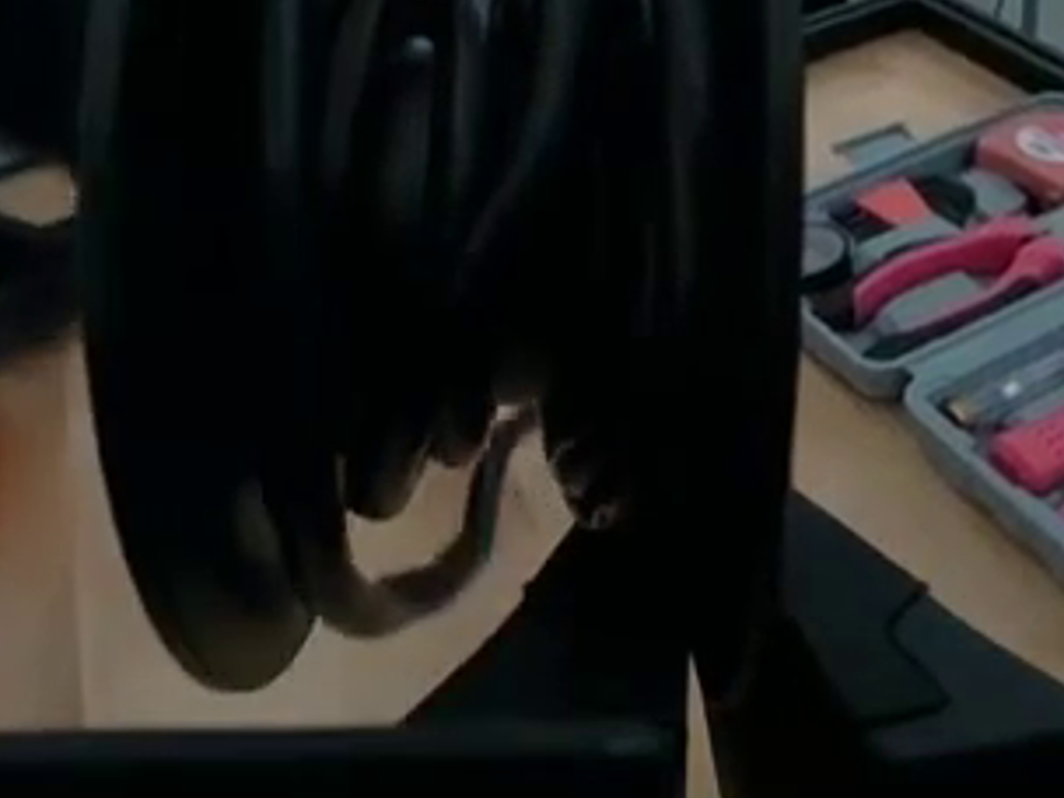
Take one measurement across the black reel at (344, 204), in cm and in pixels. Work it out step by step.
Real size ≈ 4.7 cm
Edge pixels: (82, 203), (796, 208)
Apparent size = √((796 − 82)² + (208 − 203)²) = 714 px
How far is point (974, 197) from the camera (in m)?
0.522
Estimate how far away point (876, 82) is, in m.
0.652
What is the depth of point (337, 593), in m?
0.097
